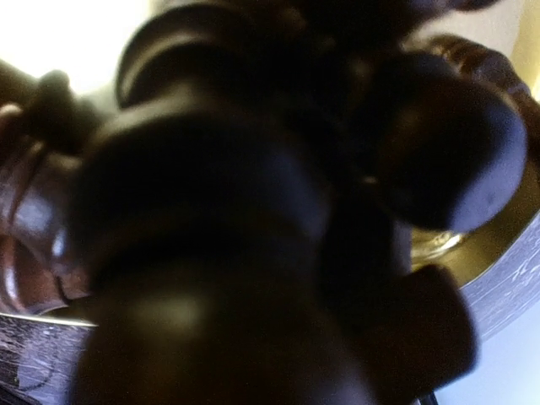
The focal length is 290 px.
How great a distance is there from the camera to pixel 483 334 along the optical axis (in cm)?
29.7

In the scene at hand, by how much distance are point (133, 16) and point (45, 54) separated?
12mm

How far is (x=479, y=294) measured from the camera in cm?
13.2

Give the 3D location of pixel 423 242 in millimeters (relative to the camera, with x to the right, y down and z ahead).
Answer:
(43, 10, 69)

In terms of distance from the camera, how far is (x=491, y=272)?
11.3 cm

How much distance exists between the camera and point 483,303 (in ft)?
0.501

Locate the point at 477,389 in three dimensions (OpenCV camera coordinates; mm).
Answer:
(453, 392, 403)

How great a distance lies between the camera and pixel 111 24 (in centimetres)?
2.6

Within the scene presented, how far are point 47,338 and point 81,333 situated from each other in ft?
0.067

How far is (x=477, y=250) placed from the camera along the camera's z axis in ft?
0.218

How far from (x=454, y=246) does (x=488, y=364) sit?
2.000ft

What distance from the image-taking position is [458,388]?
17.51 inches

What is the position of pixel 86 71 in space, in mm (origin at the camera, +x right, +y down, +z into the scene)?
(-22, -17, 29)

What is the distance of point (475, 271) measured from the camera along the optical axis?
6.4 centimetres

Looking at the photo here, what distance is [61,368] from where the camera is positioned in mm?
101
